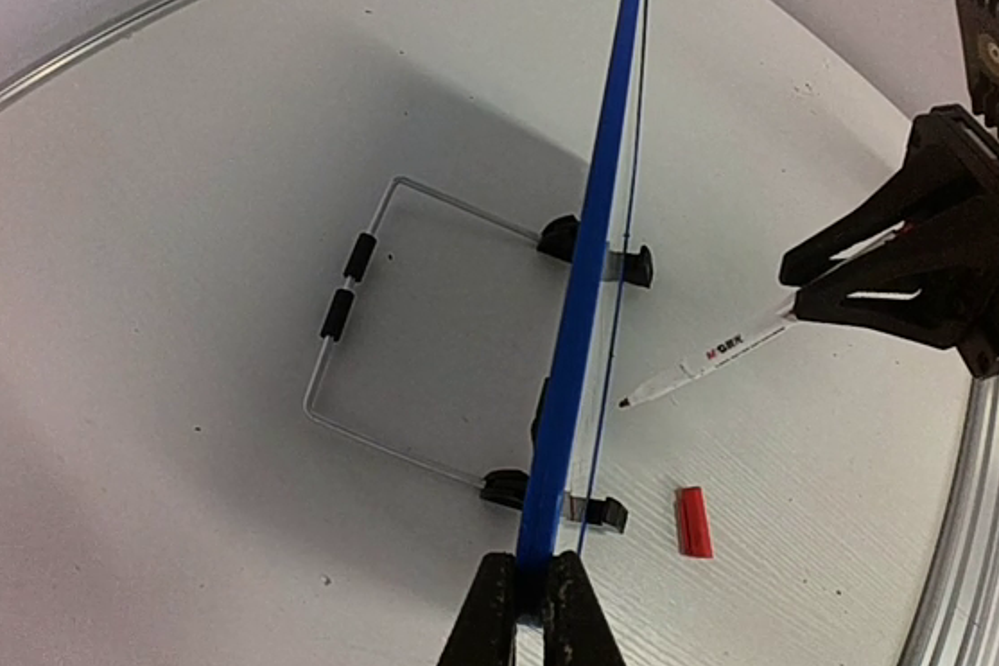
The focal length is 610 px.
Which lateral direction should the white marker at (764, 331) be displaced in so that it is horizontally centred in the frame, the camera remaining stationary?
left
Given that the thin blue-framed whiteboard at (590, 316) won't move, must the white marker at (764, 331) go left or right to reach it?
left
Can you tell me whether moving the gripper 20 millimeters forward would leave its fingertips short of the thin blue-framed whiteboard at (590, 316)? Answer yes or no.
yes
